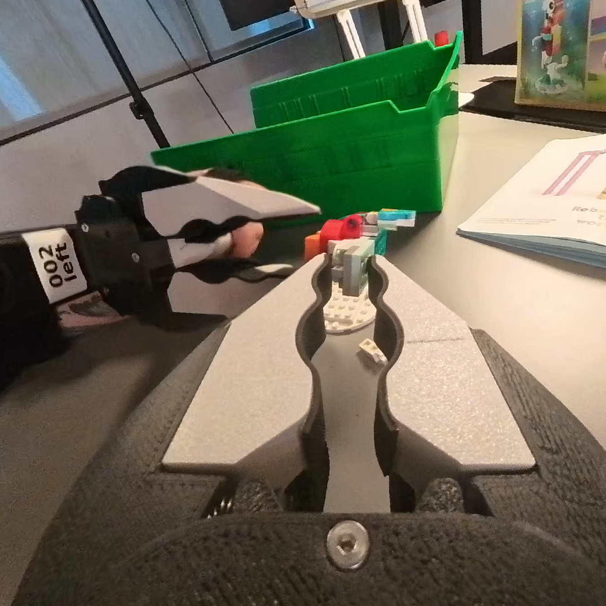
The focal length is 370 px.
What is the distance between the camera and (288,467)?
0.241 feet

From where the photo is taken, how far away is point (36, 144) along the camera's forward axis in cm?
246.0

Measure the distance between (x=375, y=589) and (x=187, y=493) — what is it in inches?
1.30

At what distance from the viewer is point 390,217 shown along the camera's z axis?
157 millimetres

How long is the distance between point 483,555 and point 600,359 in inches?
6.77

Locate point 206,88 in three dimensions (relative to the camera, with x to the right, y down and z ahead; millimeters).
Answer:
(-626, -1468, 2557)

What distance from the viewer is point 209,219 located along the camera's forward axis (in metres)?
0.190

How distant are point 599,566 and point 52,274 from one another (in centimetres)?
25.8

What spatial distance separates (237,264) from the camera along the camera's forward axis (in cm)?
22.3

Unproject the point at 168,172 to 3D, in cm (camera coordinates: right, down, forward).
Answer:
(-6.5, -6.7, 19.5)

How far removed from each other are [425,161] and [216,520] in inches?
11.22

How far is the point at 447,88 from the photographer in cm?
27.7

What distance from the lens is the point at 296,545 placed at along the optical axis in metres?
0.052

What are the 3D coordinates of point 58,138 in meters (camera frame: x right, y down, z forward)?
(-1.475, -1.030, 2.471)

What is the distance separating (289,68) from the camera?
8.580 feet

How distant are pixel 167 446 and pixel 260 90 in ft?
1.717

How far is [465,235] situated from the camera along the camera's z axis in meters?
0.273
